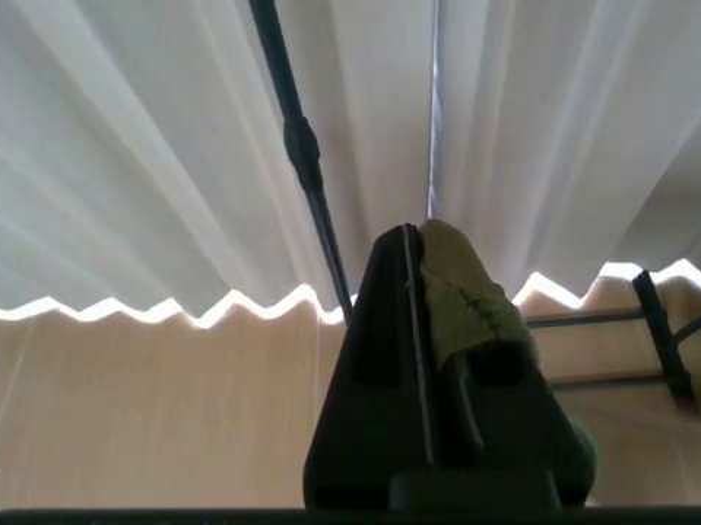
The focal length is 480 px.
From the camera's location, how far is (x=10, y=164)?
77.7cm

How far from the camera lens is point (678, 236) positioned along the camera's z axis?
3.319ft

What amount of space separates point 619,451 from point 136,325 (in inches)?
49.16

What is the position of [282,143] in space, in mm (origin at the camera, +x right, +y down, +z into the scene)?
(-103, -183, 741)

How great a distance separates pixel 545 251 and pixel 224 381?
0.850m

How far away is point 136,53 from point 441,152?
0.427 meters

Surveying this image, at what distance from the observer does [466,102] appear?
2.014 feet

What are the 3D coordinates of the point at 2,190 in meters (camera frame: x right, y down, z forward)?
(-0.584, -0.122, 0.842)

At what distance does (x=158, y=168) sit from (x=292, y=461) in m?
0.711

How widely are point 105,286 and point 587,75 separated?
1.089 m

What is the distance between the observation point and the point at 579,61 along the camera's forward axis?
1.914 ft

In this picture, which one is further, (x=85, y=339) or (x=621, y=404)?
(x=85, y=339)

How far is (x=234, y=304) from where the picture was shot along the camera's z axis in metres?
1.329

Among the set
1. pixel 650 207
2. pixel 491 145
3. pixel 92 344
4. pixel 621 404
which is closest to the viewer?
pixel 491 145

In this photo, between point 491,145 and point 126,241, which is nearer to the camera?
point 491,145

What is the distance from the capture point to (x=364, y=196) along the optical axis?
92.2cm

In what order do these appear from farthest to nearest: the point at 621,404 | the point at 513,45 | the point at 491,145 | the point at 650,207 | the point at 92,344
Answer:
the point at 92,344 → the point at 621,404 → the point at 650,207 → the point at 491,145 → the point at 513,45

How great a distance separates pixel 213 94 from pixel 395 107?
256 millimetres

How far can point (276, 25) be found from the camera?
375 millimetres

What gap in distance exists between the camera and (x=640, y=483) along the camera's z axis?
986 mm

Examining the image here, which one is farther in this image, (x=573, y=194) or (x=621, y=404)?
(x=621, y=404)

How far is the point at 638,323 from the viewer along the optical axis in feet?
3.783

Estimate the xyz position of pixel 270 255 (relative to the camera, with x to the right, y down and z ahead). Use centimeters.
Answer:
(-17.8, -1.6, 109.3)
